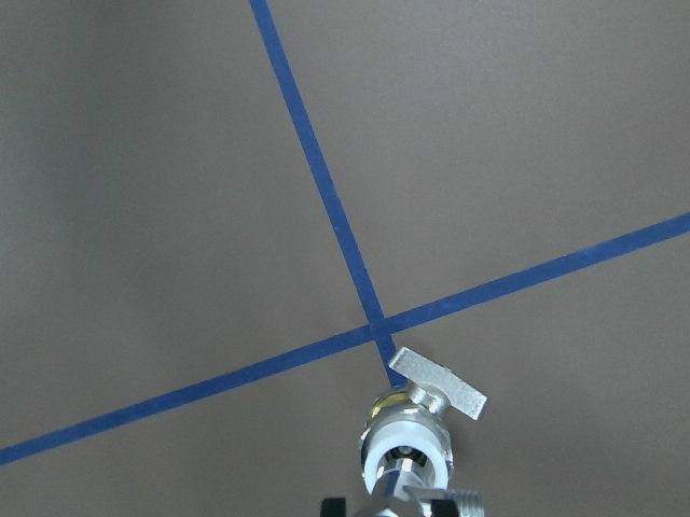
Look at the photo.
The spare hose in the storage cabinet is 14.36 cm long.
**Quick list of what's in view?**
grey surface, blue lines, metal fitting with a flat tab

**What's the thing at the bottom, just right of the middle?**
It's a shiny metal fitting with a white ring and a flat silver tab on top.

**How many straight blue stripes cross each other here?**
two

**Distance, the point at x=431, y=501 to the surface at x=687, y=423?**
about 18.9 centimeters

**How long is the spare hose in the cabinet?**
The spare hose is 14.36 cm long.

